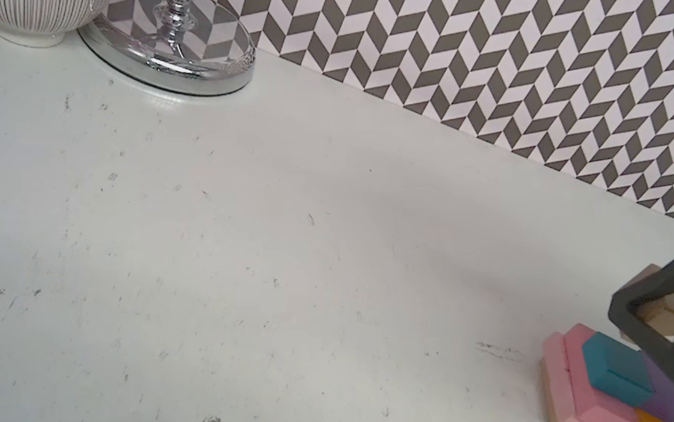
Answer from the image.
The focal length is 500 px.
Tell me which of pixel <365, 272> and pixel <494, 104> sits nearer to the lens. Pixel <365, 272>
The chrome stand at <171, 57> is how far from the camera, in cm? 38.4cm
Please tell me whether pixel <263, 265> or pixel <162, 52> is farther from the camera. Pixel <162, 52>
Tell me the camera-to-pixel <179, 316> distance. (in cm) 25.6cm
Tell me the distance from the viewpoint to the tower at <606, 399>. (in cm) 28.9cm
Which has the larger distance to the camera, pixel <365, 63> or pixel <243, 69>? Pixel <365, 63>
